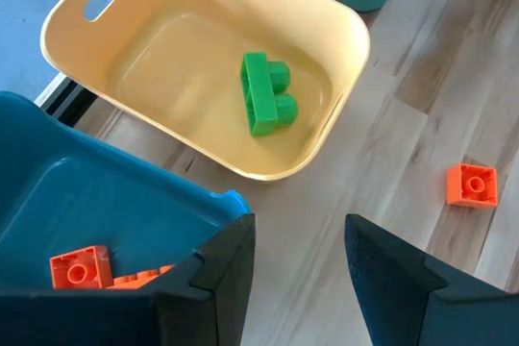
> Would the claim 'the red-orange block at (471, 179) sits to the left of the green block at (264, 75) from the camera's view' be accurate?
No.
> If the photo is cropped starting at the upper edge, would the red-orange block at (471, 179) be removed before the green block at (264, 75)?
No.
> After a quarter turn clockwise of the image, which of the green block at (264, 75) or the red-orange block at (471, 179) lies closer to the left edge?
The red-orange block.
